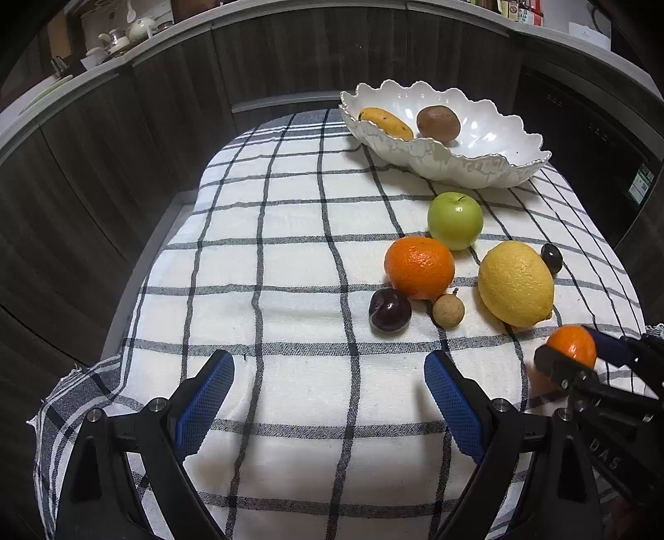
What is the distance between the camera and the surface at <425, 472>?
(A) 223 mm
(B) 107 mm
B
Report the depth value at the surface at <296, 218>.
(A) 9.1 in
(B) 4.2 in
A
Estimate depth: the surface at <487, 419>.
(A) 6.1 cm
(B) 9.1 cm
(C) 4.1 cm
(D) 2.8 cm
A
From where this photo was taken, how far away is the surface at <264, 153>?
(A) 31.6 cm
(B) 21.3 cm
A
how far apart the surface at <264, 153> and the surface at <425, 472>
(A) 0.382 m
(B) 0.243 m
A
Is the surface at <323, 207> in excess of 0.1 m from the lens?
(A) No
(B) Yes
B
